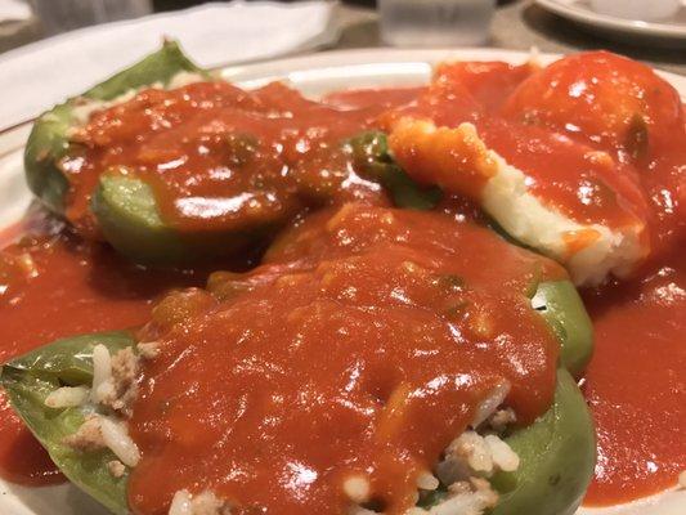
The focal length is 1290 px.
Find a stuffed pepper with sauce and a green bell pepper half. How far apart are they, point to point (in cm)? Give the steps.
Stuffed pepper with sauce: at (192, 161), depth ≈ 33.9 cm
Green bell pepper half: at (66, 119), depth ≈ 36.4 cm
Gap across the image ≈ 4.1 cm
Depth gap = 36.4 − 33.9 = 2.5 cm
Distance = √(gap across the image² + depth gap²) = √(4.1² + 2.5²) = 4.8 cm
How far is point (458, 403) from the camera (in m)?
0.260
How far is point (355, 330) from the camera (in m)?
0.267
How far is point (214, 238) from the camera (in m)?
0.333
